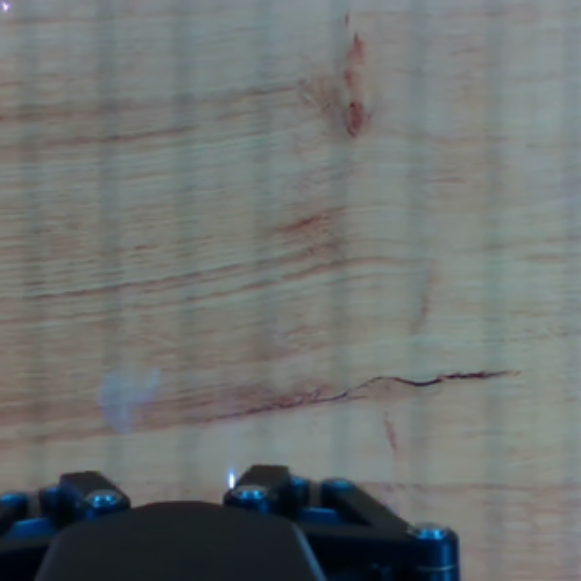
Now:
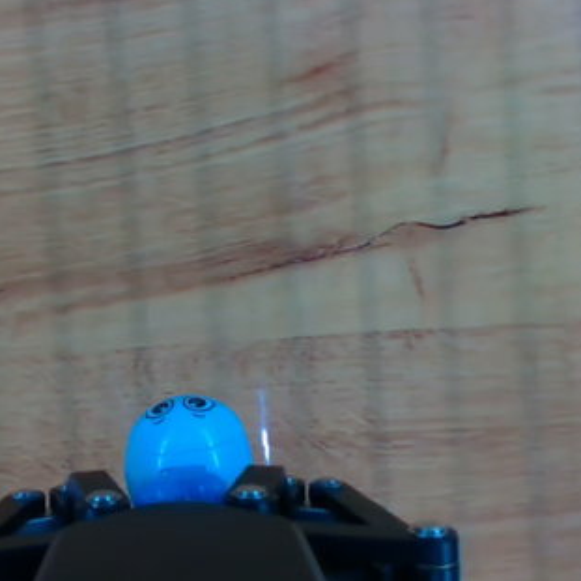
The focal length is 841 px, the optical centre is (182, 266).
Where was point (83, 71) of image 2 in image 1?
[75, 209]
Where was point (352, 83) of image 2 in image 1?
[338, 237]
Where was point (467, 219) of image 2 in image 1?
[444, 378]
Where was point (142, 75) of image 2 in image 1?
[133, 216]
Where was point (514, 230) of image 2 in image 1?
[489, 392]
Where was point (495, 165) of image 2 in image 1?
[475, 326]
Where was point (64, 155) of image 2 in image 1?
[51, 289]
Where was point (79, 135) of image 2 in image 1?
[67, 270]
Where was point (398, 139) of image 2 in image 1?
[381, 294]
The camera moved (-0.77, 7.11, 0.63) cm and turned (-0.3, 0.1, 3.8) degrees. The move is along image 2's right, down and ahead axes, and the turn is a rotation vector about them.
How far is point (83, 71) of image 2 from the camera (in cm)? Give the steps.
Same point in image 1: (75, 209)
Lens distortion: small
Without the rotation = (75, 209) rotated by (0.3, -0.1, -3.8) degrees = (70, 212)
Shift in y = 212 − 71 = 141 px
Pixels from centre = 212 − 266 = -54 px
Depth = (focal length × move down − pixels from centre × move ahead) / shift = (841 × 7.11 − (-54) × 0.63) / 141 = (5979.51 − (-34.02)) / 141 = 6013.53 / 141 = 42.6 cm
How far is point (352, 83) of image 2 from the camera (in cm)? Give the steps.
Same point in image 1: (338, 237)
Lens distortion: small
Without the rotation = (338, 237) rotated by (0.3, -0.1, -3.8) degrees = (334, 222)
Shift in y = 222 − 83 = 139 px
Pixels from centre = 222 − 266 = -44 px
Depth = (focal length × move down − pixels from centre × move ahead) / shift = (841 × 7.11 − (-44) × 0.63) / 139 = (5979.51 − (-27.72)) / 139 = 6007.23 / 139 = 43.2 cm
